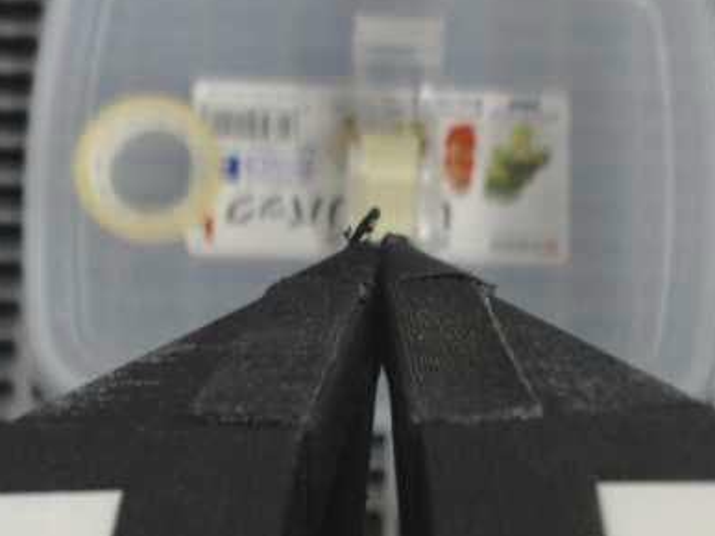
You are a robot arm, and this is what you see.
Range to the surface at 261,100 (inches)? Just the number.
14.2
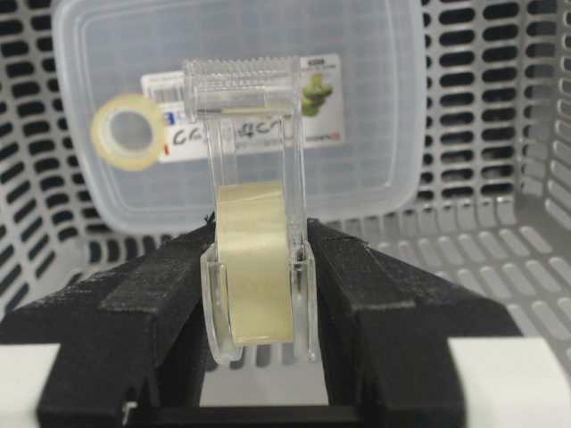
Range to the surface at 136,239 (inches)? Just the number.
15.1
